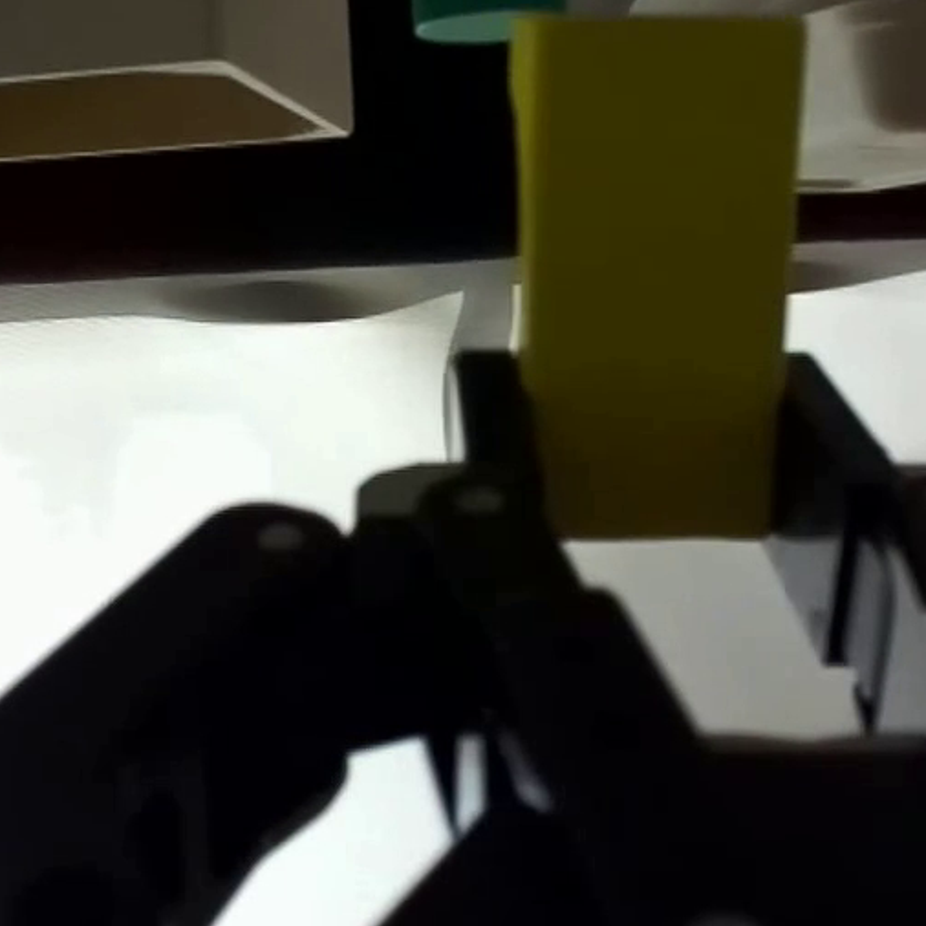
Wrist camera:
Operator: how wide would u say the yellow block at (656, 101) is
(in m) A rough figure will do.
Robot: 0.03
Operator: For this image, determine the depth of the yellow block at (656, 101). (in m) A rough figure will do.
Robot: 0.14
Operator: how long is the thing, the yellow block at (656, 101)
(in m) A rough figure will do.
Robot: 0.06
